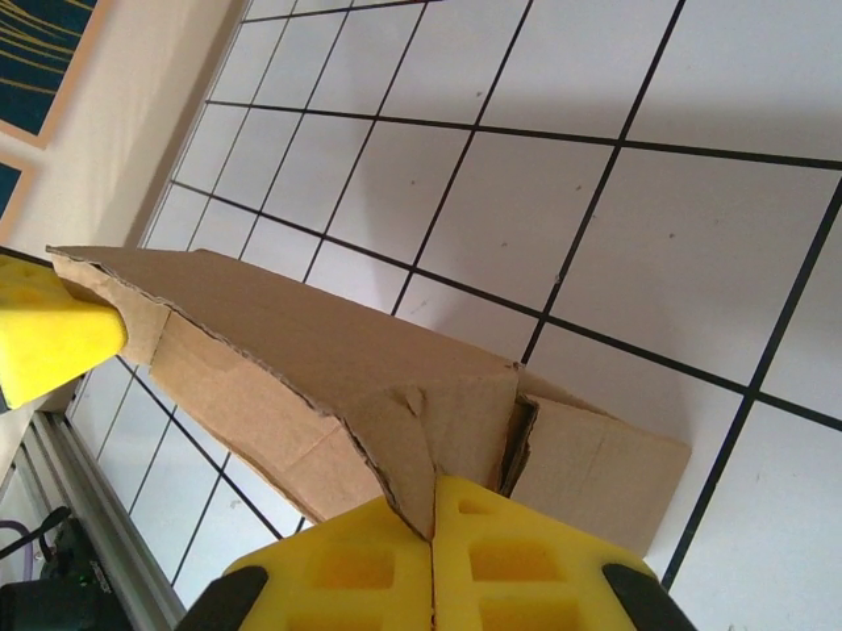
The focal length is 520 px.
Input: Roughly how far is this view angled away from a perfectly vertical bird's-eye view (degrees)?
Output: 40 degrees.
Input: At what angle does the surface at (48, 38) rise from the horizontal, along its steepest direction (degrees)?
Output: 89 degrees.
